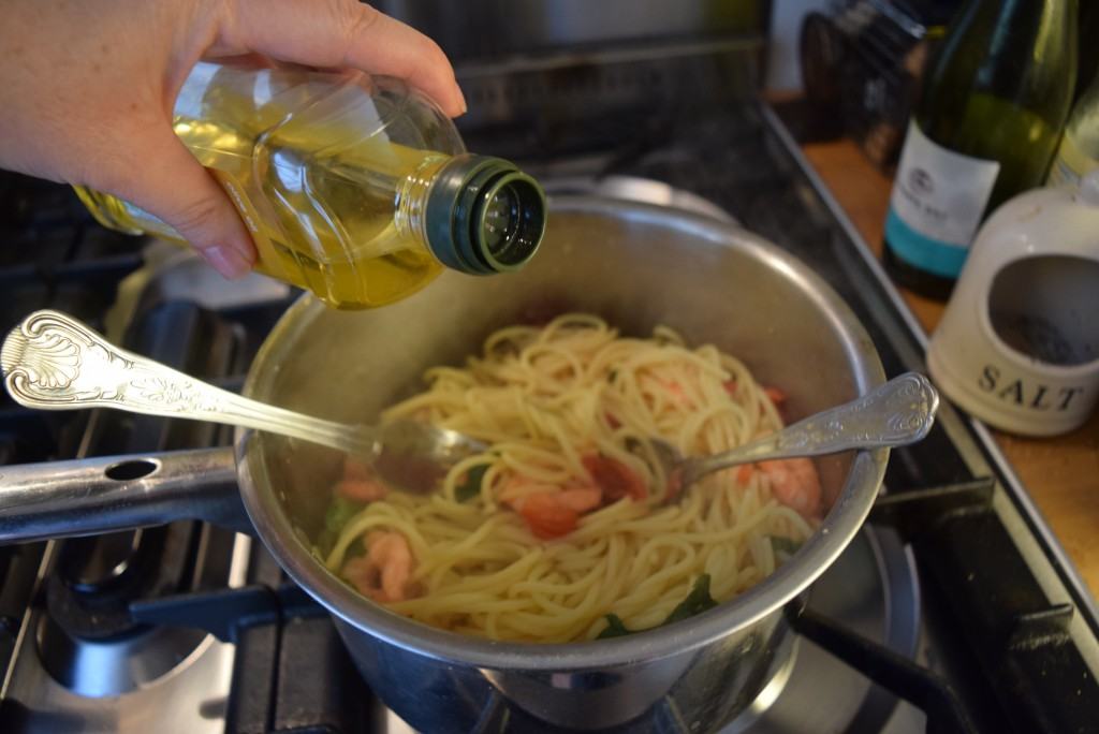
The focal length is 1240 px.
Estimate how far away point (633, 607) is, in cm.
40.3
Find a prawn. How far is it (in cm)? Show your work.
Position in the image: (550, 504)
Opposite edges: (501, 500), (601, 503)
Size in the image = √((601 - 501)² + (503 - 500)²) = 100 px
Physical size ≈ 3.6 cm
Distance = focal length × physical size / size in the image = 1240 × 3.6 / 100 = 44.6 cm
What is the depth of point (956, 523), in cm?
42.1
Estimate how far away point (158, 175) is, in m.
0.338
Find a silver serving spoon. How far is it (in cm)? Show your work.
Position in the image: (825, 429)
Opposite edges: (665, 471), (937, 401)
Size in the image = √((937 - 665)² + (471 - 401)²) = 281 px
Physical size ≈ 8.3 cm
Distance = focal length × physical size / size in the image = 1240 × 8.3 / 281 = 36.6 cm
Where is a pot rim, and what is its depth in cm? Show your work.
Position in the image: (600, 649)
Opposite edges: (283, 566), (885, 452)
Size in the image = √((885 - 283)² + (566 - 452)²) = 613 px
Physical size ≈ 16.7 cm
Distance = focal length × physical size / size in the image = 1240 × 16.7 / 613 = 33.8 cm
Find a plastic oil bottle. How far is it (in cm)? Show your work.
Position in the image: (348, 181)
Opposite edges: (77, 188), (542, 234)
Size in the image = √((542 - 77)² + (234 - 188)²) = 467 px
Physical size ≈ 14.0 cm
Distance = focal length × physical size / size in the image = 1240 × 14.0 / 467 = 37.2 cm
